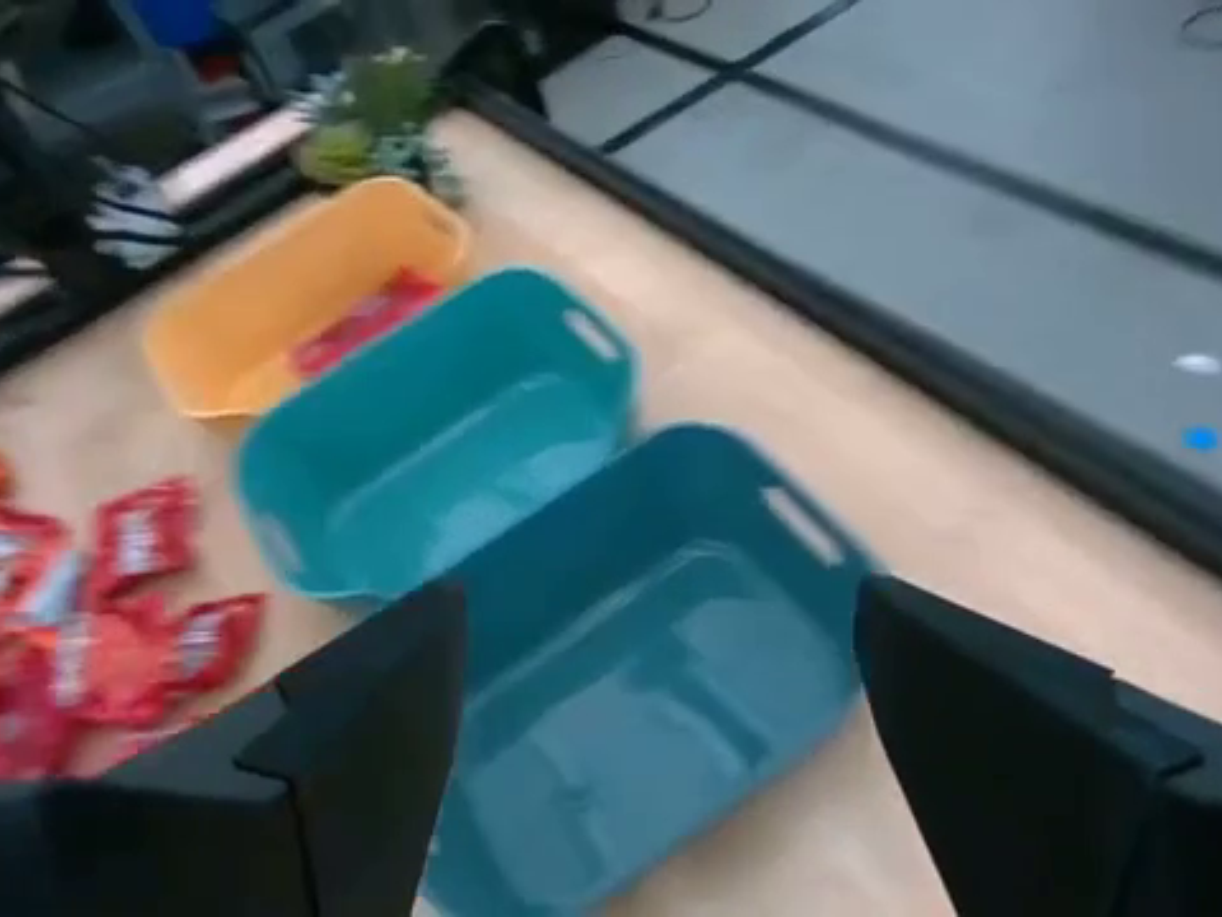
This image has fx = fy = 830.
Input: What's the camera's distance to the red candy packet near (146,520) (mm)?
Output: approximately 522 mm
Input: What is the direct line distance between the blue-teal bin near (469,416) and the red candy packet near (146,520) (mm)?
Output: approximately 218 mm
Input: the red candy packet near (146,520), width
Use mm.
Output: approximately 64 mm
Input: how far away is the blue-teal bin near (469,416) from the camera in this shot
Use mm.
Output: approximately 514 mm
